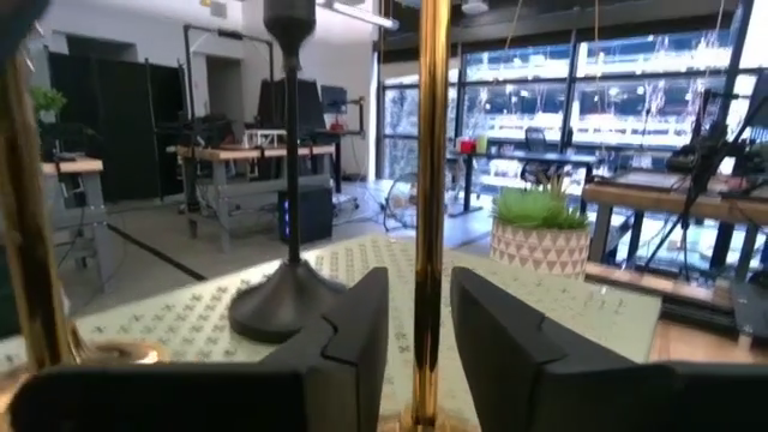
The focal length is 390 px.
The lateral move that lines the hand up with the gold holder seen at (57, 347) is 13 centimeters left.
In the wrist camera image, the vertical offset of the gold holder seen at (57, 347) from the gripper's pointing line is 3 centimeters down.
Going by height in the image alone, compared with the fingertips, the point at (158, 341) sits lower.
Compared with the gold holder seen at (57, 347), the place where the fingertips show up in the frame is higher.
